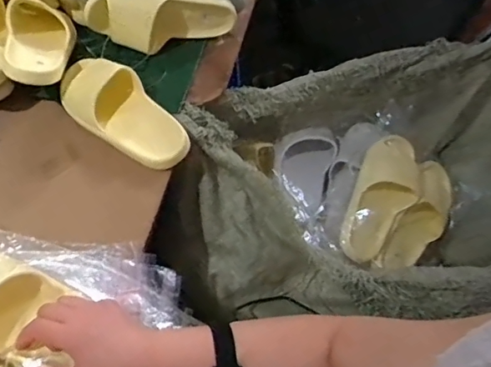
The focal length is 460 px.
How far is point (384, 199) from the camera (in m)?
0.833
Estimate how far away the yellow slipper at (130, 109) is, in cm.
71.1
